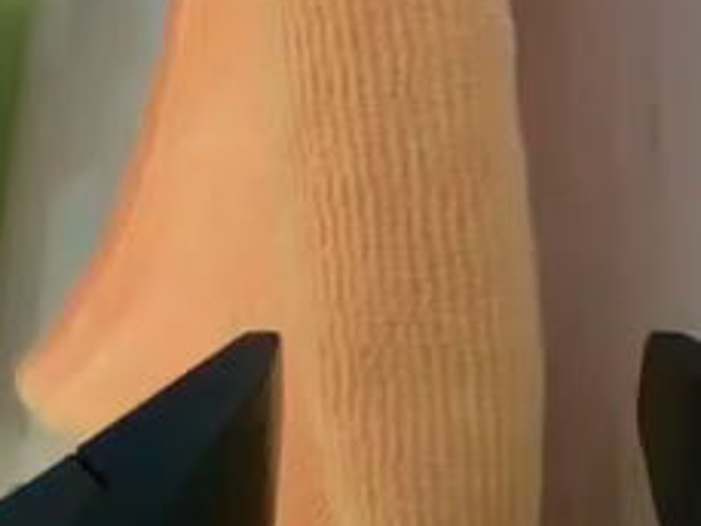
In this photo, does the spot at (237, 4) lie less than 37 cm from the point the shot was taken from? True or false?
true
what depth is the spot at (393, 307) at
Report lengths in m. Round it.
0.12 m
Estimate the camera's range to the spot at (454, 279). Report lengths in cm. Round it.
12 cm
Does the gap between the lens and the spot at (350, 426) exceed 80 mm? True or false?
true
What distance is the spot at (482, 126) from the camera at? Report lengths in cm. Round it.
12 cm
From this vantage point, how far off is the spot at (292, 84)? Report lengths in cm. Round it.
12 cm
